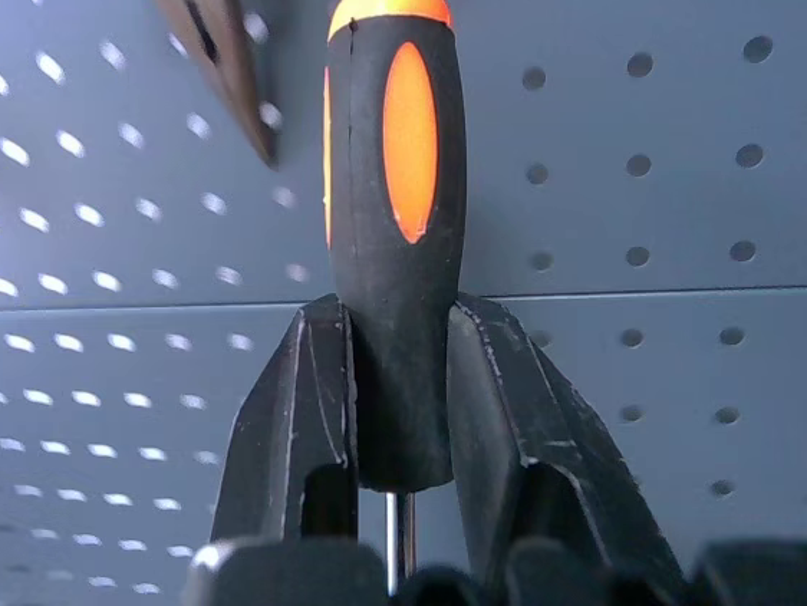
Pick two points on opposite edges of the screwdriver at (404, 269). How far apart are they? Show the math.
Actual size ≈ 2.0 cm
Endpoints: (333, 269), (458, 269)
Size in the image = 458 - 333 = 125 px
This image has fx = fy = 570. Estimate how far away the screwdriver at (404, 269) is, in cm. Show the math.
Depth = focal length × actual size / size in the image = 570 × 2.0 / 125 = 9.1 cm
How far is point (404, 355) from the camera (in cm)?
8.7
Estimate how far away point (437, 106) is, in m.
0.088
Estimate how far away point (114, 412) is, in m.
0.207
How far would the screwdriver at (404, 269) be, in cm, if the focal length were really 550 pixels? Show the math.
Depth = focal length × actual size / size in the image = 550 × 2.0 / 125 = 8.8 cm
